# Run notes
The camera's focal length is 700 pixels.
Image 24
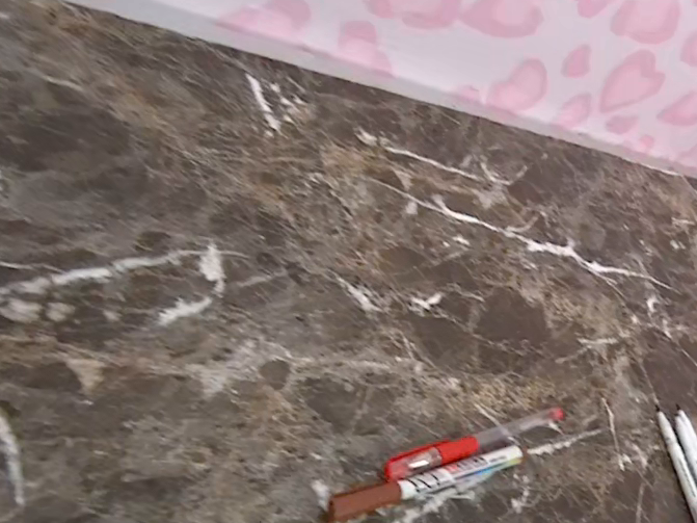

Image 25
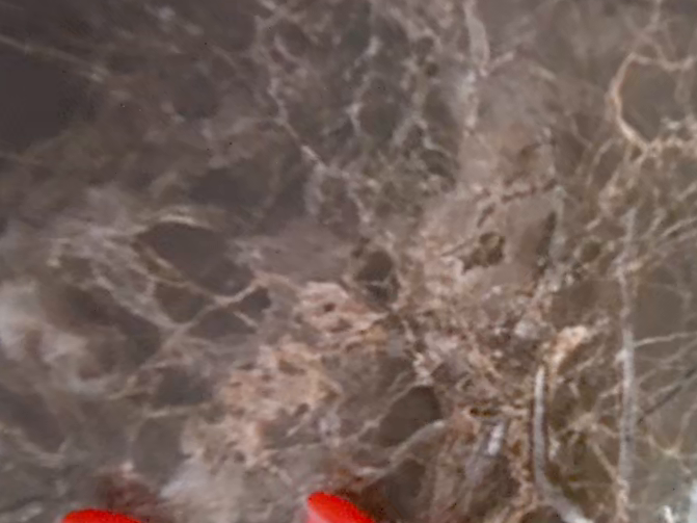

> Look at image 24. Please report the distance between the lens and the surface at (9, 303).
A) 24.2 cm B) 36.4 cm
B)
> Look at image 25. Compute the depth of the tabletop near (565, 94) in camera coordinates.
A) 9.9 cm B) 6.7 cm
A)
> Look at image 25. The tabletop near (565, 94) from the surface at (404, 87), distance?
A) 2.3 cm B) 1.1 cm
A)
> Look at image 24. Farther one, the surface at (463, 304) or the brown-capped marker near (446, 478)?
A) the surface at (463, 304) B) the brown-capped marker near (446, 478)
A)
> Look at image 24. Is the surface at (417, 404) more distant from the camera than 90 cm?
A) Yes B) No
B)
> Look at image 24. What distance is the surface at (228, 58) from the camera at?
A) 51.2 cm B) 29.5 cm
A)
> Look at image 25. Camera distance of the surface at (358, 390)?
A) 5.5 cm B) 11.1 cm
B)
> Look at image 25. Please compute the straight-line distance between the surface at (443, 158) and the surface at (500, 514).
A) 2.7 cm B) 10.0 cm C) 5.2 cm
C)
